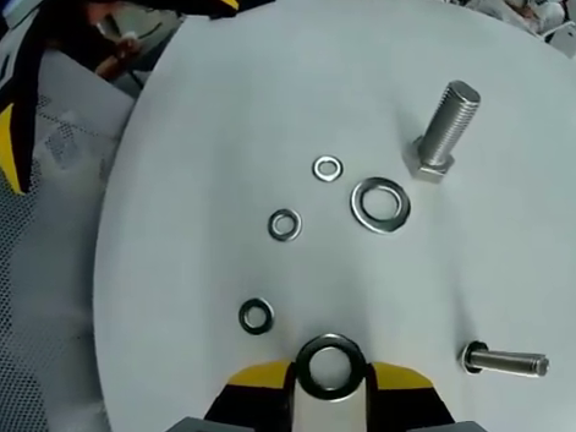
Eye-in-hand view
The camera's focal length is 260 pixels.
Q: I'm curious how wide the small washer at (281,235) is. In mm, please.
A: Looks like 19mm.
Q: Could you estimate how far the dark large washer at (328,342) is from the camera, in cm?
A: 12.5cm from the camera.
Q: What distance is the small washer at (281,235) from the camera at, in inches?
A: The small washer at (281,235) sits about 5.6in away.
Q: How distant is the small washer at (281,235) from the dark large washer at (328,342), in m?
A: My estimate is 0.062m.
